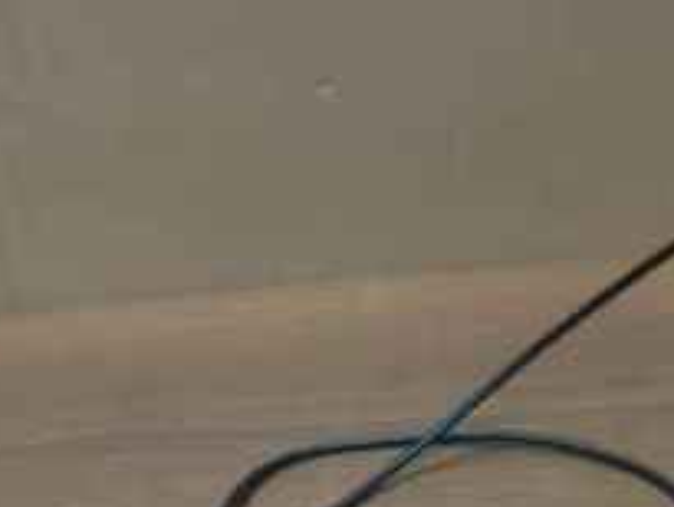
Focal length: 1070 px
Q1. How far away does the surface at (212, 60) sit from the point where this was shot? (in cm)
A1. 60.1

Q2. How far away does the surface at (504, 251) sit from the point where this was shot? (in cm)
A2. 64.5

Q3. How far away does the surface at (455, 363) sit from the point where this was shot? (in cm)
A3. 53.3

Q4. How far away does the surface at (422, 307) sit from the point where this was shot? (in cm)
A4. 59.9

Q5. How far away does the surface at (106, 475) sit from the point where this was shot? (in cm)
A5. 46.5

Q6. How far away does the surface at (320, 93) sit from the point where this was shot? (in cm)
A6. 60.9

